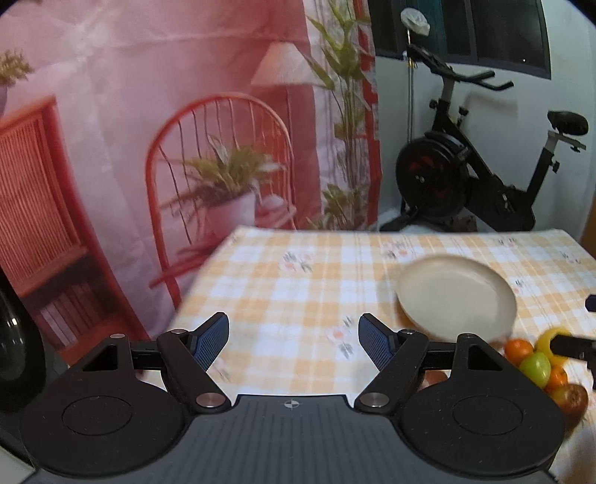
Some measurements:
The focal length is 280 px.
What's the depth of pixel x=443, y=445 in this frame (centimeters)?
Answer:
4.0 centimeters.
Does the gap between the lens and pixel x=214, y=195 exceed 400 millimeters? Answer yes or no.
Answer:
Yes.
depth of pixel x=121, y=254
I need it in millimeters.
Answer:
486 millimeters.
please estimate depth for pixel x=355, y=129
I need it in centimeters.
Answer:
90.2 centimeters.
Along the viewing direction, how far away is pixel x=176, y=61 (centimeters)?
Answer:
42.3 centimeters.
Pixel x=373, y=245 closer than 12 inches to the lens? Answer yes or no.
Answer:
No.
